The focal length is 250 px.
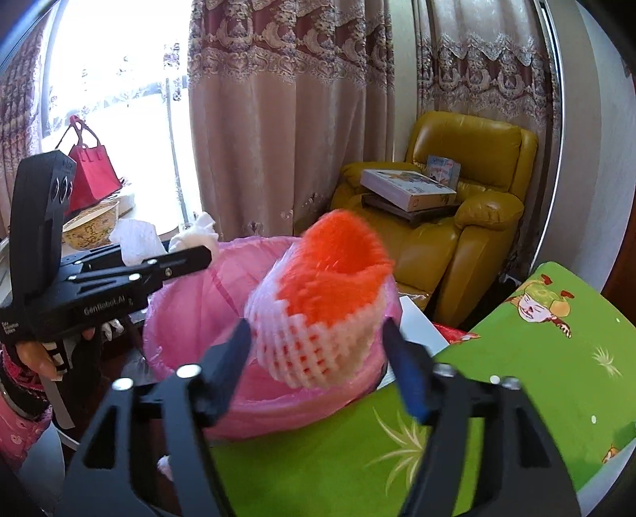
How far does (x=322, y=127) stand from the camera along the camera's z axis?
3.814 ft

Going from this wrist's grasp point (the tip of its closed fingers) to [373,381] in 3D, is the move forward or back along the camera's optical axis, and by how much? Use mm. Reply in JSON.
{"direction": "forward", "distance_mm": 32}

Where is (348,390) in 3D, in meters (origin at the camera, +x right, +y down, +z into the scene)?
(0.020, 0.084, 0.145)

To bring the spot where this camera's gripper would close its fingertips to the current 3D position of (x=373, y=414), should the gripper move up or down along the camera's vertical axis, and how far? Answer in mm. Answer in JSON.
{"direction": "down", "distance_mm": 77}

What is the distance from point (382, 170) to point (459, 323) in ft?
2.656

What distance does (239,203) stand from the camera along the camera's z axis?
105.1 cm

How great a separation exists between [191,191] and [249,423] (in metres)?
1.143

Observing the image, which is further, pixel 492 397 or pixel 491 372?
pixel 491 372

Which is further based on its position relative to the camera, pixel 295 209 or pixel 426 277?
pixel 295 209

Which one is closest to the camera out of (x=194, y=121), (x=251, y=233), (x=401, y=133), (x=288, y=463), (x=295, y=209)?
(x=288, y=463)

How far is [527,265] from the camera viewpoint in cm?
120.3

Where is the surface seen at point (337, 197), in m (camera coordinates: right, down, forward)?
(0.103, -0.341, 1.263)

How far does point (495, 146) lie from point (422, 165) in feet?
1.682

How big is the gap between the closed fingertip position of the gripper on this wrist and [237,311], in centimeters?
23.9

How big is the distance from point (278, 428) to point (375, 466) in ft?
0.237

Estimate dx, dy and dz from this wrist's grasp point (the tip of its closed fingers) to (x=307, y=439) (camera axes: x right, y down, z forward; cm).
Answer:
(-0.8, 8.9, 1.1)

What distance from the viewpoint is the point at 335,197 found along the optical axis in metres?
1.279

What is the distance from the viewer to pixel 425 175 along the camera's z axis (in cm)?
119.3

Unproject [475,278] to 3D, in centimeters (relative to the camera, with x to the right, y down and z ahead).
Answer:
(60.4, 6.3, 80.1)

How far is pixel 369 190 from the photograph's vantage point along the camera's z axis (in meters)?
1.072

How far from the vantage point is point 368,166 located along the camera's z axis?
120.3 cm

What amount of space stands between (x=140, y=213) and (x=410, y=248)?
929mm

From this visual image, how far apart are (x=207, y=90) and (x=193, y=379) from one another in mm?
1037

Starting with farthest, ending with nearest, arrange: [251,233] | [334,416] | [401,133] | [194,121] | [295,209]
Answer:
[401,133] > [295,209] > [251,233] > [194,121] > [334,416]

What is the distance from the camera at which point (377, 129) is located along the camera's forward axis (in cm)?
132.6

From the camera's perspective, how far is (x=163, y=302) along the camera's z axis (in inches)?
8.39
